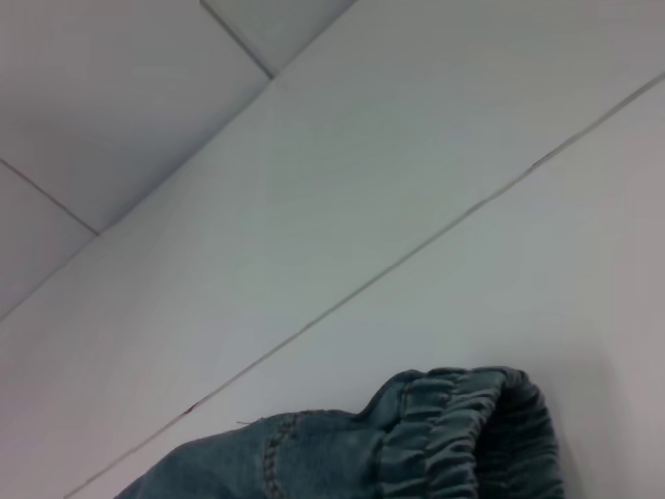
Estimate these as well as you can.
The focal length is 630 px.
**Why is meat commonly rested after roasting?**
Resting allows the meat to retain more of its juices when it is carved.

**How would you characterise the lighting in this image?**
Rather dim and soft.

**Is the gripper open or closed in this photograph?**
The gripper is not visible.

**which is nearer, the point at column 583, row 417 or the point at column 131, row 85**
The point at column 583, row 417.

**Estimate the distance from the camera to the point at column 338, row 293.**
Approximately 42.3 cm.

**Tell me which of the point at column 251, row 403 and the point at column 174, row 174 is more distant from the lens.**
The point at column 174, row 174.

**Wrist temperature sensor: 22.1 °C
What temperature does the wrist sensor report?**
22.1 °C

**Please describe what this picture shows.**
The picture shows a piece of blue denim-like fabric with a gathered, elasticated edge, lying against a pale surface crossed by thin dark lines.

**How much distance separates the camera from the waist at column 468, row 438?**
Approximately 21.8 cm.

